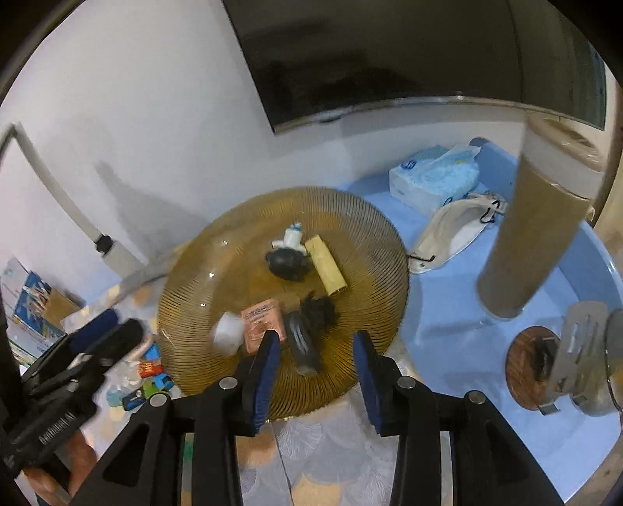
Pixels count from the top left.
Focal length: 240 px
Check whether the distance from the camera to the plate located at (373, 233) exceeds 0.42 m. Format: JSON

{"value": false}

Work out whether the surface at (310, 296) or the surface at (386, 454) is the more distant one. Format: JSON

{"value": "surface at (310, 296)"}

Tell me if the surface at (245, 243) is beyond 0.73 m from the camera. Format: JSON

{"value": false}

